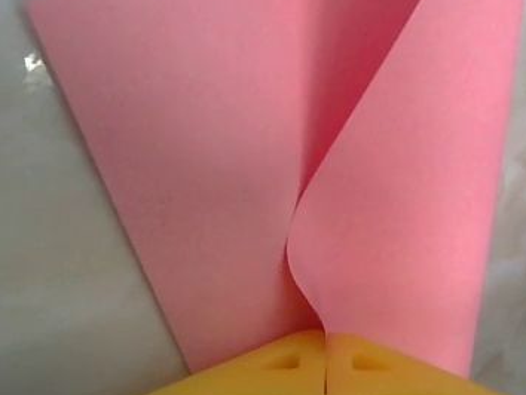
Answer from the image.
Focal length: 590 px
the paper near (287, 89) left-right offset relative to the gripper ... 0.6 cm to the left.
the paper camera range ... 8.1 cm.
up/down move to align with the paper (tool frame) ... 4.4 cm up.
